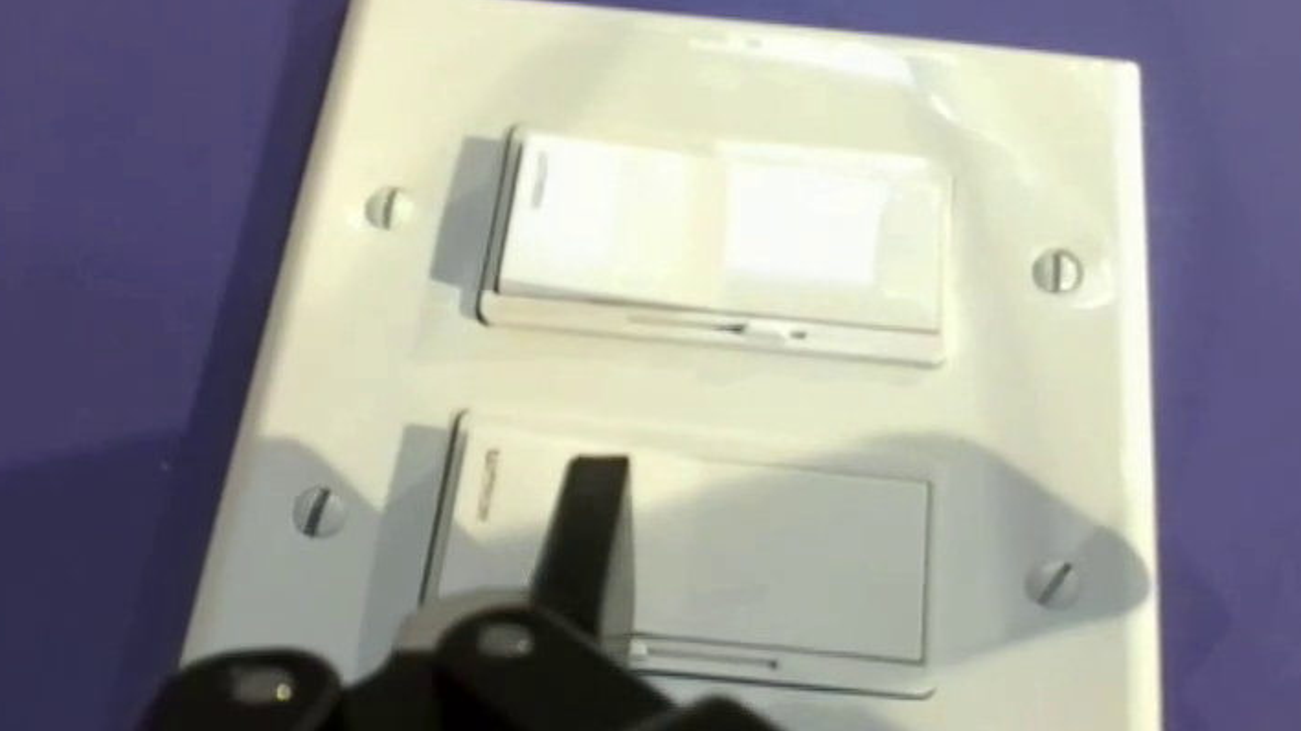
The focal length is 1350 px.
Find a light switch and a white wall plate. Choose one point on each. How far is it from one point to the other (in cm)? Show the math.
Light switch: at (745, 245), depth ≈ 19.4 cm
White wall plate: at (882, 340), depth ≈ 18.8 cm
Offset across the image ≈ 2.4 cm
Depth offset = 19.4 - 18.8 = 0.6 cm
Straight-line distance = √(offset across the image² + depth offset²) = √(2.4² + 0.6²) = 2.5 cm
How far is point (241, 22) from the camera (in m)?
0.213
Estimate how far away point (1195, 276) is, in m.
0.202
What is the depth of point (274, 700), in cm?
10.4
